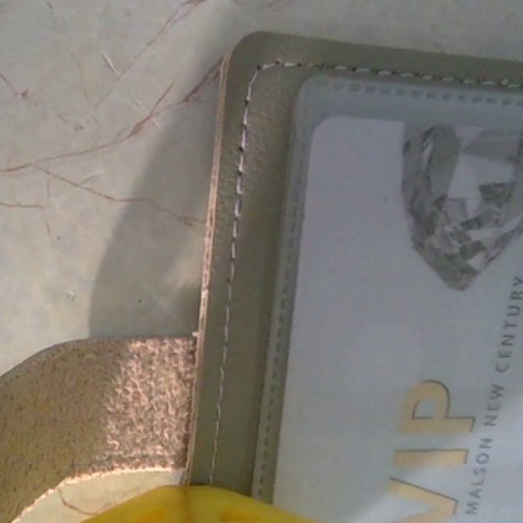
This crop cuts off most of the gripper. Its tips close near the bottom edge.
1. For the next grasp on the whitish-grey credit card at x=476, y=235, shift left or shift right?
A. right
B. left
A
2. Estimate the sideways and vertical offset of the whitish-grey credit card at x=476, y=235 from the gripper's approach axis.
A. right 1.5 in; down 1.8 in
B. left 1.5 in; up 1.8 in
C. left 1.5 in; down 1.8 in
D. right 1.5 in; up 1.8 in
D
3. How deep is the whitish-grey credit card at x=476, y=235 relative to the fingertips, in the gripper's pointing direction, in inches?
0.2 in.
